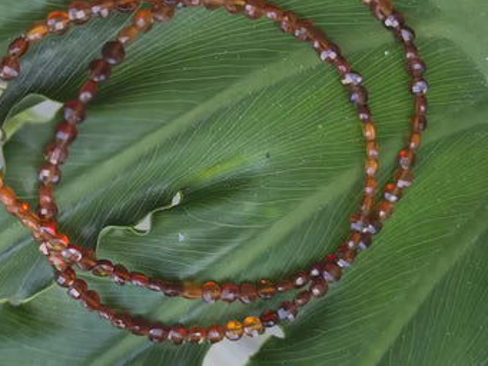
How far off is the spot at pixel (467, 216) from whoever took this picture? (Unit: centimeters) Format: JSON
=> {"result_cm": 28.4}
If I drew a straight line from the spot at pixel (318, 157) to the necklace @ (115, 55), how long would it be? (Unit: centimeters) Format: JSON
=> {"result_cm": 5.7}
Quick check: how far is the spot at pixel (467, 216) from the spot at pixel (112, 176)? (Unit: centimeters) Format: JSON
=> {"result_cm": 8.4}
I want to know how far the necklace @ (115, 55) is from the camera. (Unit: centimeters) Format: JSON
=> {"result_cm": 25.2}
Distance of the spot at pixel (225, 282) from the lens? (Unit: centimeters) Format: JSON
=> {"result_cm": 28.4}
